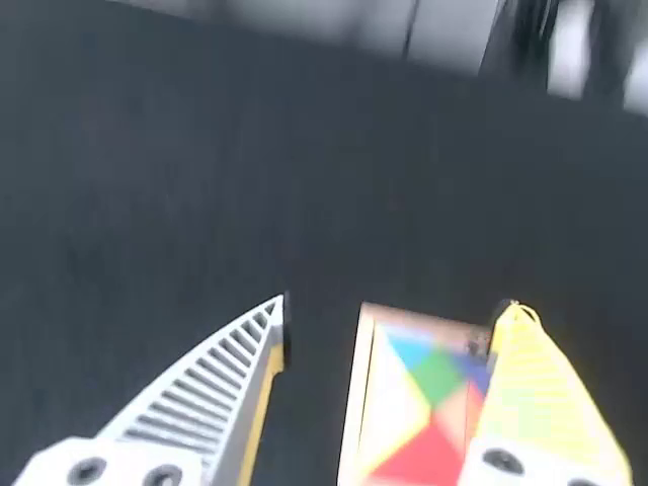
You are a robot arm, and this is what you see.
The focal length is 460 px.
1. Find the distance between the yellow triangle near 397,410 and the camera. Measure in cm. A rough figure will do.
Approximately 35 cm
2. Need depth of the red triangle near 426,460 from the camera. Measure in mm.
Approximately 335 mm
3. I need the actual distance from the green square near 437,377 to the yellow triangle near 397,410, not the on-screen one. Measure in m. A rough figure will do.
Approximately 0.04 m
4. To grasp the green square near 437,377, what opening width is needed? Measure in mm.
Approximately 33 mm
